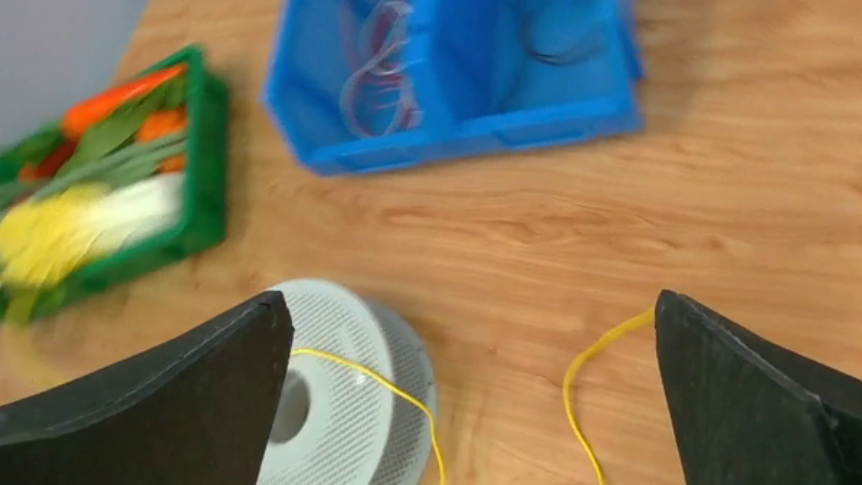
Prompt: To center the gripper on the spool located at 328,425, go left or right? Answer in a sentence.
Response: With respect to the fingers, the spool located at 328,425 is located on the left.

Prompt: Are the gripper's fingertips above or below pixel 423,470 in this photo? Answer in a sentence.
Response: In the photo, the gripper's fingertips are above pixel 423,470.

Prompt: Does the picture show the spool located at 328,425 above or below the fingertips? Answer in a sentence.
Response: The spool located at 328,425 appears below the fingertips in the picture.

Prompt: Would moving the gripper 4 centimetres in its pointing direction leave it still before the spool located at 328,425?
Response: yes

